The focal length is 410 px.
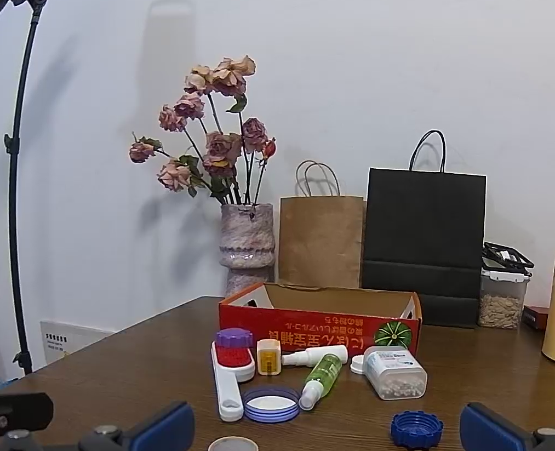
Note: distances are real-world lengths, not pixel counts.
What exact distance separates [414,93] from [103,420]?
89.9 cm

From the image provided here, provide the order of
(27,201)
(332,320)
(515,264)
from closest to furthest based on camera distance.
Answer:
(332,320) → (515,264) → (27,201)

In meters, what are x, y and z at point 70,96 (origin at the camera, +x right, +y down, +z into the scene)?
(-0.727, -0.482, 1.258)

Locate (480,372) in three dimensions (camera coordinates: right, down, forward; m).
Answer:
(0.300, 0.210, 0.519)

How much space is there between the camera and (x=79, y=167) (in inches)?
48.90

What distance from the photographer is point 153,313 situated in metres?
1.156

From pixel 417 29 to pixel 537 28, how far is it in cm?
31.2

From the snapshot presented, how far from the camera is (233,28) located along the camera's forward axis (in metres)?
1.051

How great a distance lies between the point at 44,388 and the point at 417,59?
3.266ft

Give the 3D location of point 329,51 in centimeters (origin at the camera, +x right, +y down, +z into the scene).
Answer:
(11.7, -44.6, 96.5)

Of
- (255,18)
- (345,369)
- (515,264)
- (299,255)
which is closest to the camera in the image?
(345,369)

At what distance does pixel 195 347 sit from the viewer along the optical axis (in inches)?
25.42

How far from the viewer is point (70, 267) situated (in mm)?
1267

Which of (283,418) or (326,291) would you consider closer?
(283,418)

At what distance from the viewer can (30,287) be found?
1.353 metres

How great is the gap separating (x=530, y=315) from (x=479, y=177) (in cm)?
32.7

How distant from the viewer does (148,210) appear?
3.770 ft

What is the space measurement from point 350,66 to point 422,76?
0.175 meters

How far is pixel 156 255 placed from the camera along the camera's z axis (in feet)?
3.748

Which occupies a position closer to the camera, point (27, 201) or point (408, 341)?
point (408, 341)

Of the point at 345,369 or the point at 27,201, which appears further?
the point at 27,201

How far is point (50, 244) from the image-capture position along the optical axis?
130.2 cm

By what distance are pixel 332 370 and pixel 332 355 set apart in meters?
0.045
